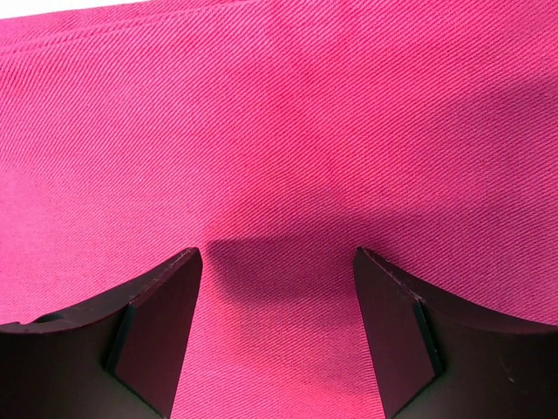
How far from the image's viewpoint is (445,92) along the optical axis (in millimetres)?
124

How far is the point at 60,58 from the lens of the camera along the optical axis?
0.15m

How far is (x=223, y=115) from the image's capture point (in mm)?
142

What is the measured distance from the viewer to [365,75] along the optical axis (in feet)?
0.43

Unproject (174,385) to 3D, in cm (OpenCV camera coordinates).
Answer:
(-3.4, 5.9, 11.4)

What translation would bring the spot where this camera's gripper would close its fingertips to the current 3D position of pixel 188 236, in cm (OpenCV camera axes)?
(-4.0, -0.8, 0.9)

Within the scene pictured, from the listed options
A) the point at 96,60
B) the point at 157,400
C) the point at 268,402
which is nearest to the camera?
the point at 157,400

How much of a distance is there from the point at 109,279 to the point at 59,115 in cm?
8.2

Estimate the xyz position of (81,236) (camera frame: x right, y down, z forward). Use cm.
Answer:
(-9.7, 1.4, 17.0)

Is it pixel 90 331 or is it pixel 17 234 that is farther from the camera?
pixel 17 234

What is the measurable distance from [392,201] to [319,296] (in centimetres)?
5.2

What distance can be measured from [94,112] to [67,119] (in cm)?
1.6

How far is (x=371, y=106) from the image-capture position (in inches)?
5.18

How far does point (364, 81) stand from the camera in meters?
0.13

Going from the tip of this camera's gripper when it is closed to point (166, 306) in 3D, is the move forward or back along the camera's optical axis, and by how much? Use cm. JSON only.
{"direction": "back", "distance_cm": 4.3}

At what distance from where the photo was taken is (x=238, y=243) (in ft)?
0.50

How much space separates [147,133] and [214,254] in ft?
0.20

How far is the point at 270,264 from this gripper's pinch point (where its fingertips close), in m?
0.007

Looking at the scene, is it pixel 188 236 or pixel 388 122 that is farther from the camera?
pixel 188 236

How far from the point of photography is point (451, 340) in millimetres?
65

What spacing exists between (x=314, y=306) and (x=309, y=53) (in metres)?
0.11

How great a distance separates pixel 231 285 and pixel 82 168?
91mm

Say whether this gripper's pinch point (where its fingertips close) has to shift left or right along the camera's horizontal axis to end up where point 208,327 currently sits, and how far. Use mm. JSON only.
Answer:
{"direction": "left", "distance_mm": 33}

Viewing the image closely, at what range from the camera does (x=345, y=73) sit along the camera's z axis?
0.13 m

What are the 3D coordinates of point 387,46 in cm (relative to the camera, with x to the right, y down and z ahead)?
(4.1, -5.9, 12.6)

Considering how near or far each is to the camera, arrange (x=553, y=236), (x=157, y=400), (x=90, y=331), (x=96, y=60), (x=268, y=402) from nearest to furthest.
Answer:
(x=90, y=331), (x=157, y=400), (x=553, y=236), (x=96, y=60), (x=268, y=402)

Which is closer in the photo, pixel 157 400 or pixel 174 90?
pixel 157 400
